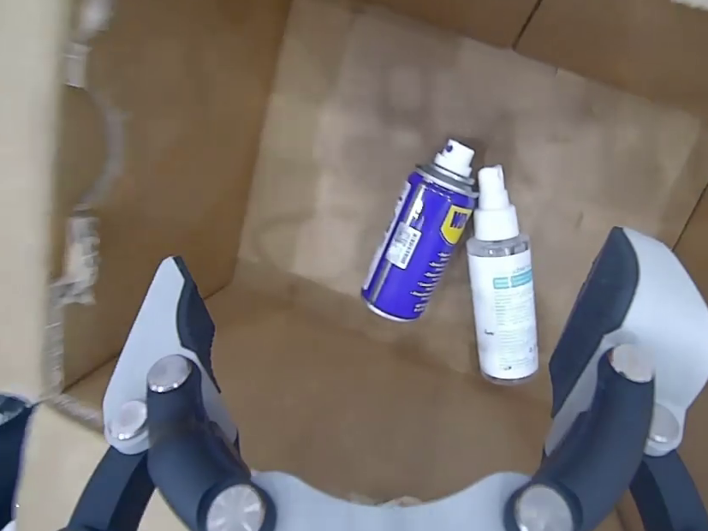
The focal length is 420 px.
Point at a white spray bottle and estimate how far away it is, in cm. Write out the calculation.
Location: (503, 295)
Edge pixels: (491, 167), (510, 382)
Size in pixels = sqrt((510 - 491)^2 + (382 - 167)^2) = 216 px
Real size: about 13.6 cm
Distance = focal length * real size / size in pixels = 420 * 13.6 / 216 = 26.4 cm
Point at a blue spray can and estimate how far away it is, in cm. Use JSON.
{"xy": [422, 235], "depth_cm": 24.9}
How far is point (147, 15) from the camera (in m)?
0.165
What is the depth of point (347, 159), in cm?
28.7
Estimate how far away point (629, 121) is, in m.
0.254
